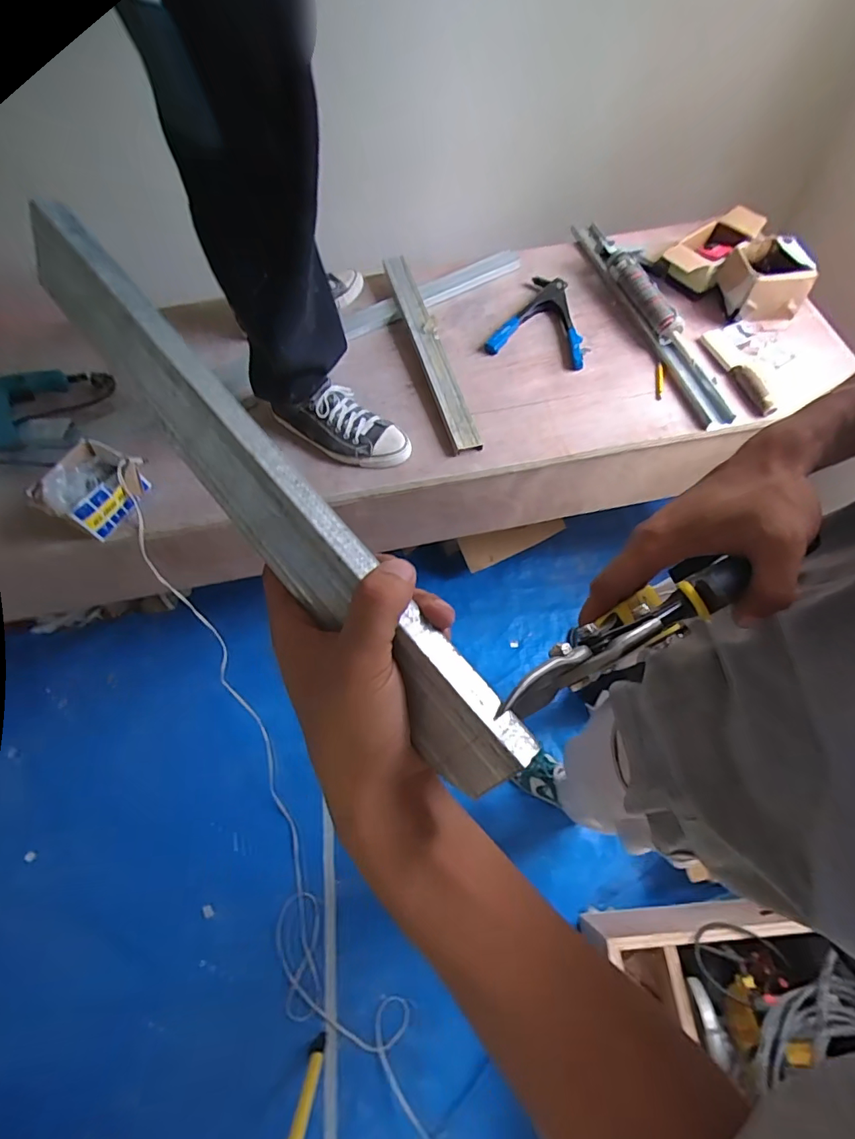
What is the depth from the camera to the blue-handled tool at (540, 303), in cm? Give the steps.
Edge pixels: (482, 349), (584, 349)
Physical size across the line of sight ≈ 21.4 cm
Size in the image = 584 - 482 = 102 px
Focal length ≈ 490 px
Depth = focal length · physical size / size in the image = 490 · 21.4 / 102 = 102.8 cm
